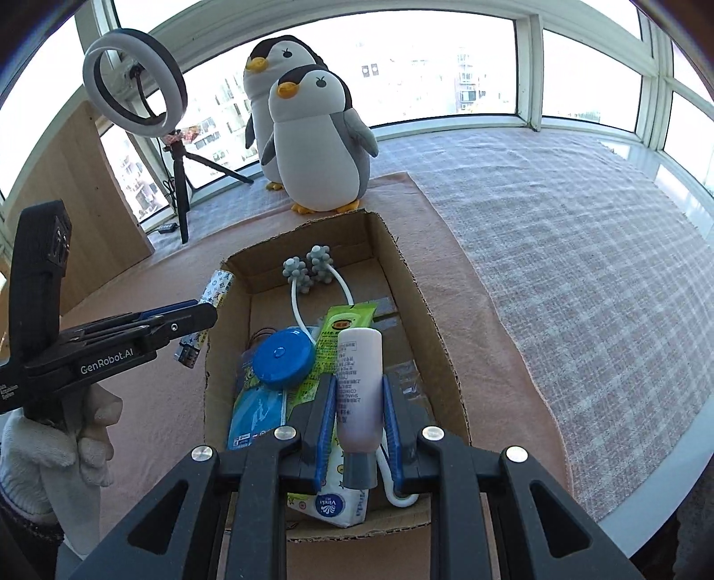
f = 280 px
How far is the grey cap seen at column 361, row 471 located from the blue round lid seen at column 282, row 357?
[A] 11 cm [B] 20 cm

A

is the blue round lid thinner than 11 cm across
[A] Yes [B] No

A

What's the camera depth reading for the grey ball massager?
[A] 26 cm [B] 15 cm [C] 44 cm [D] 74 cm

A

In terms of distance to the camera, which is greater: the grey cap or the tissue pack?
[A] the grey cap [B] the tissue pack

B

